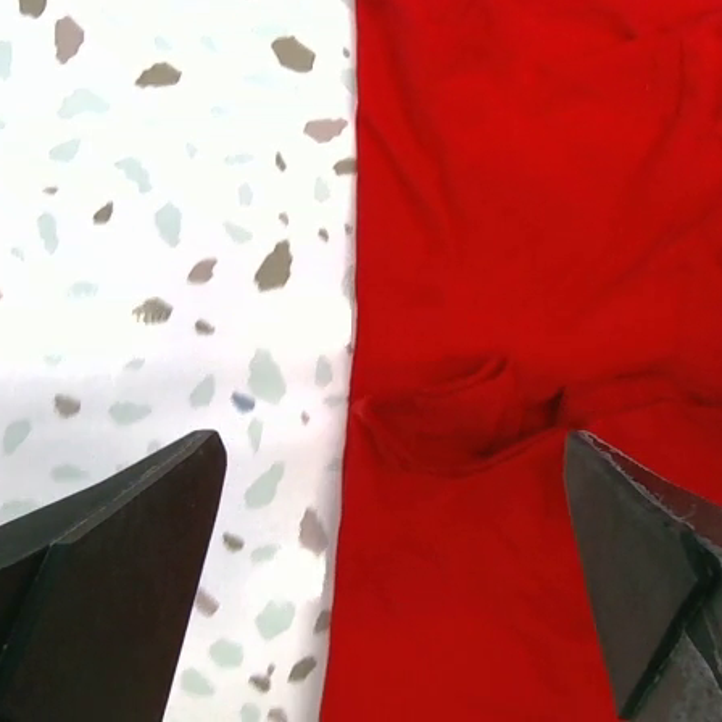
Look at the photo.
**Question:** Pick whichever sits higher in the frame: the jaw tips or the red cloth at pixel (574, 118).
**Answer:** the red cloth at pixel (574, 118)

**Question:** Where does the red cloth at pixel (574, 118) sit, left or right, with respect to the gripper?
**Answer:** right

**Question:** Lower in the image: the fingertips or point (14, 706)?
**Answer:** point (14, 706)

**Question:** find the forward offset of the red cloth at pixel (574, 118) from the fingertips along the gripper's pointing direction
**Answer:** roughly 8.6in

